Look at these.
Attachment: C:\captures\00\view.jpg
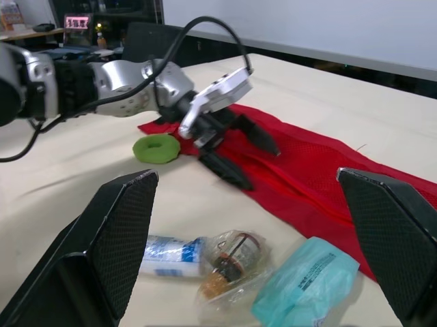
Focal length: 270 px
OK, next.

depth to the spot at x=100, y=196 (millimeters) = 73
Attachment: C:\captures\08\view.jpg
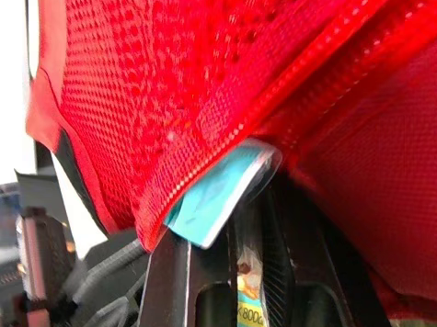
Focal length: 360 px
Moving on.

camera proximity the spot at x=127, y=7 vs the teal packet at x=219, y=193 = teal packet at x=219, y=193
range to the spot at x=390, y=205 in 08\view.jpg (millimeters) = 63
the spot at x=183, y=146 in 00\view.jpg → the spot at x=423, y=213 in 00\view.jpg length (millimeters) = 352
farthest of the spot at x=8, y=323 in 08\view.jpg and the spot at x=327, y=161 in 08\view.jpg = spot at x=8, y=323 in 08\view.jpg
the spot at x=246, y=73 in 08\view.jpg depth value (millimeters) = 62
